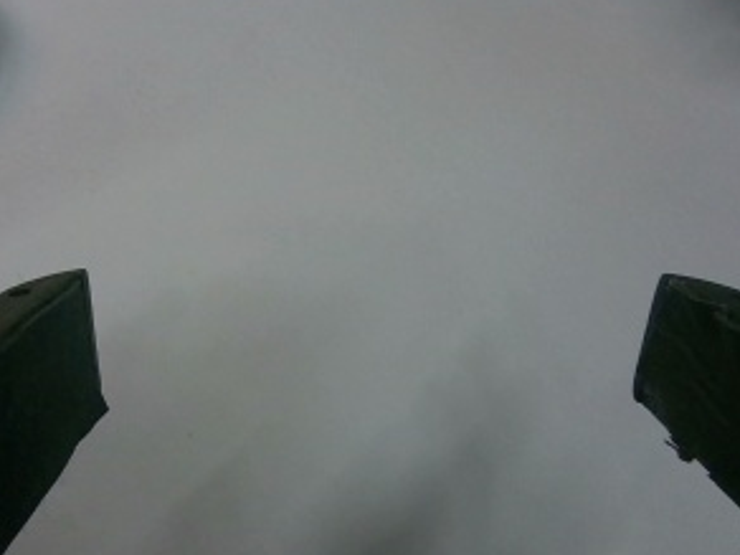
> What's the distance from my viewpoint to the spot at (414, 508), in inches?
5.2
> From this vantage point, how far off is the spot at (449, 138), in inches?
8.4
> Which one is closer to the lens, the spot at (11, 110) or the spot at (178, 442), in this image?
spot at (178, 442)
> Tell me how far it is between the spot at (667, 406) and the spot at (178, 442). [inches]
3.9
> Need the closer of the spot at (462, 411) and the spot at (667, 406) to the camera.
spot at (667, 406)
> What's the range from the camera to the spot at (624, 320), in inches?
7.0
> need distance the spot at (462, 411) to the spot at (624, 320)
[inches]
2.6
